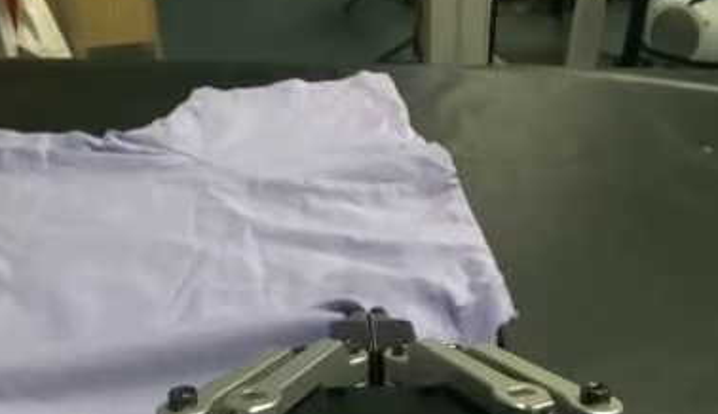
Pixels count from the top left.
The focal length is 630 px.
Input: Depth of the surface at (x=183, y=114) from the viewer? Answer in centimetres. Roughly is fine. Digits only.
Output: 42
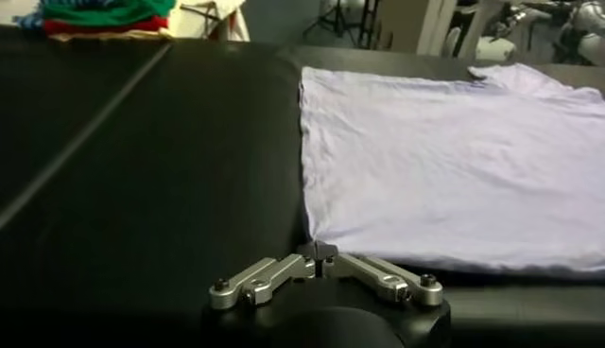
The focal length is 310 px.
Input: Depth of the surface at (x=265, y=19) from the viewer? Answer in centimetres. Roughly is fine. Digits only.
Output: 347
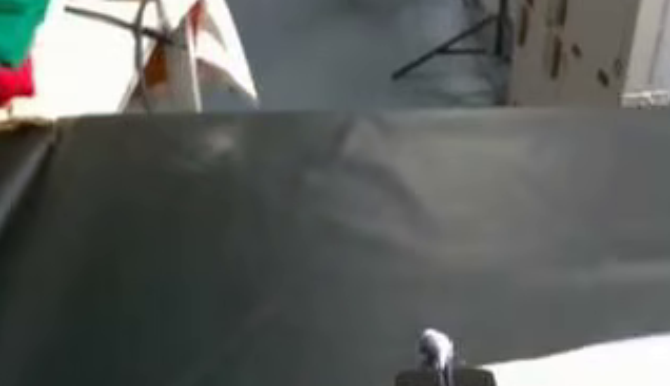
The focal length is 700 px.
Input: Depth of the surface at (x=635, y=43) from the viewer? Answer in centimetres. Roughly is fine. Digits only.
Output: 124
